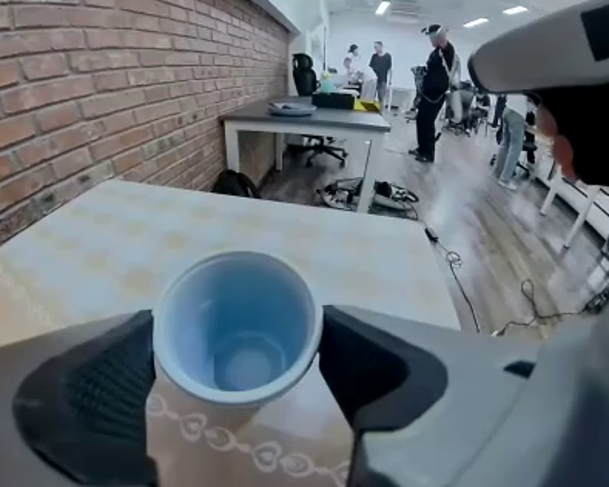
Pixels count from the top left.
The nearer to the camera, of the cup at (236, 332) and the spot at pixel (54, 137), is the cup at (236, 332).
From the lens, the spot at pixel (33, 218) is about 11 inches away.
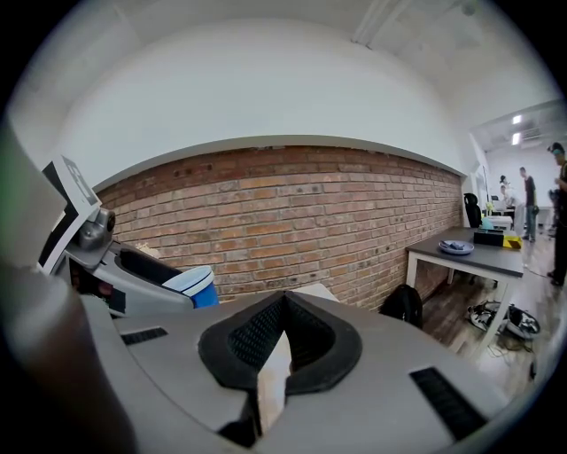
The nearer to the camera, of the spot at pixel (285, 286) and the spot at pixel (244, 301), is the spot at pixel (244, 301).
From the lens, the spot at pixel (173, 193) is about 23 inches away.
